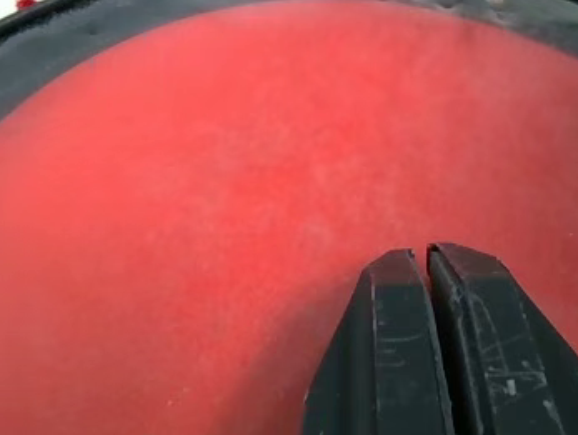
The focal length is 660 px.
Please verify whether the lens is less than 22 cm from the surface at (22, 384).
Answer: Yes.
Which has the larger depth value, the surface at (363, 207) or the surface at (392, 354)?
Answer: surface at (363, 207)
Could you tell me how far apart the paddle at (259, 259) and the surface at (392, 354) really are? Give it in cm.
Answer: 4.9
